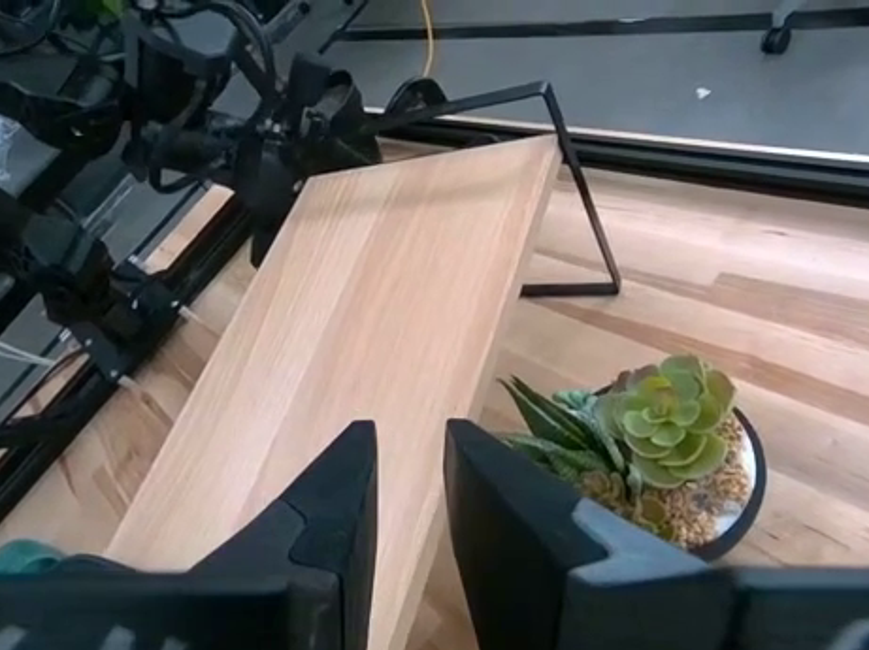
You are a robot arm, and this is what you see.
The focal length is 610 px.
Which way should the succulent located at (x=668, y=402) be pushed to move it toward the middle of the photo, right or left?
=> Left.
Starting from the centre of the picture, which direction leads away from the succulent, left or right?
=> Left.
